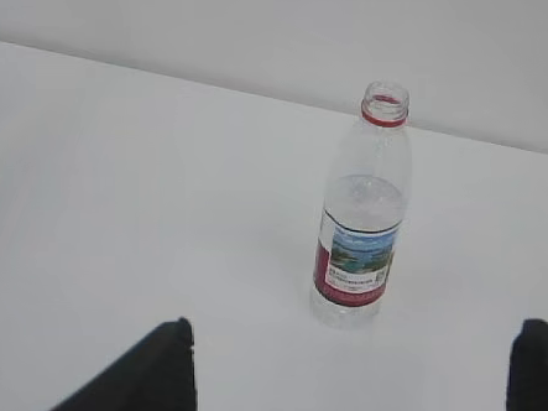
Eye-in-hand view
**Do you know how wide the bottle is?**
about 6.0 cm

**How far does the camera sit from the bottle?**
about 41.5 cm

